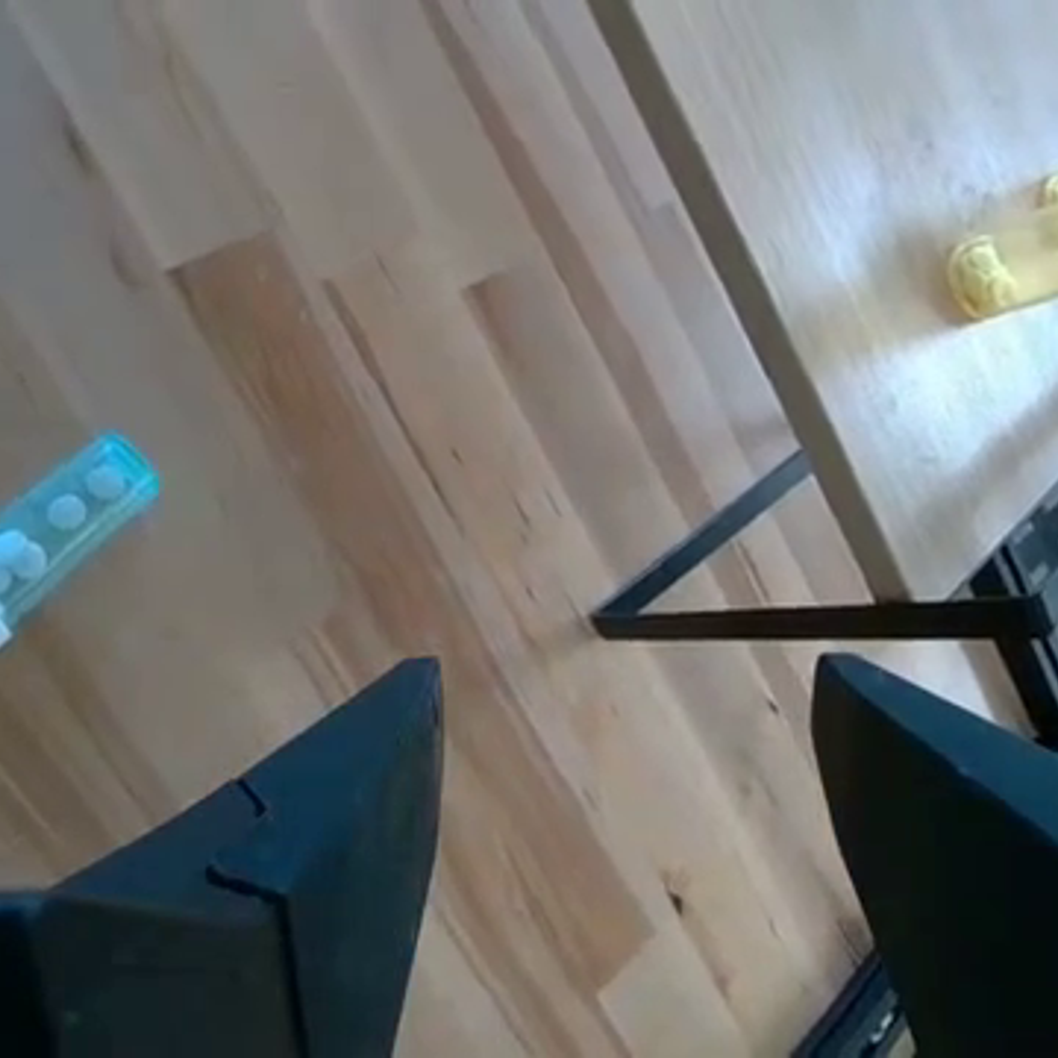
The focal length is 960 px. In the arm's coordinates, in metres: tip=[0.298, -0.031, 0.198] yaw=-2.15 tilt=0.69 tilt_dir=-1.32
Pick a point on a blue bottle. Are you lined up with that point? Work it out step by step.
Blue bottle: at (39, 545)
Where the gripper would land if lowered vertically: (253, 665)
Gap right in the image ~ -0.061 m
Gap up in the image ~ 0.033 m
Image right, in the arm's axes = (cos(yaw), sin(yaw)) = (cos(-2.15), sin(-2.15)) = (-0.547, -0.837)
Image up, in the arm's axes = (-sin(yaw), cos(yaw)) = (0.837, -0.547)
Move = gap right * image right + gap up * image up = -0.061 * (-0.547, -0.837) + 0.033 * (0.837, -0.547) = (0.061, 0.033) m
New position = tip + move = (0.298, -0.031) + (0.061, 0.033) = (0.359, 0.002) m
Distance to move = sqrt(0.061**2 + 0.033**2) = 0.069 m
Lined up (within 0.02 m)? 0.069 >= 0.02, so no
